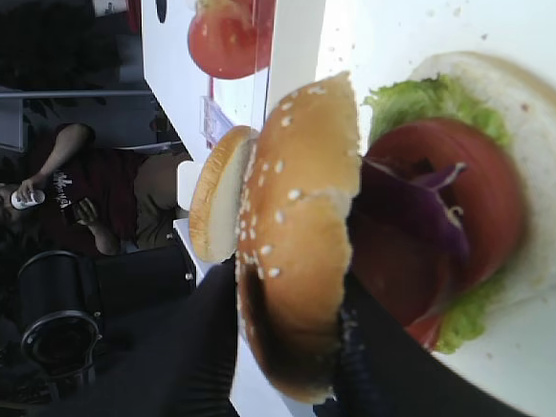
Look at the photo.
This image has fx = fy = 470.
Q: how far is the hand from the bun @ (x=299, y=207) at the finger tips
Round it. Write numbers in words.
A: four centimetres
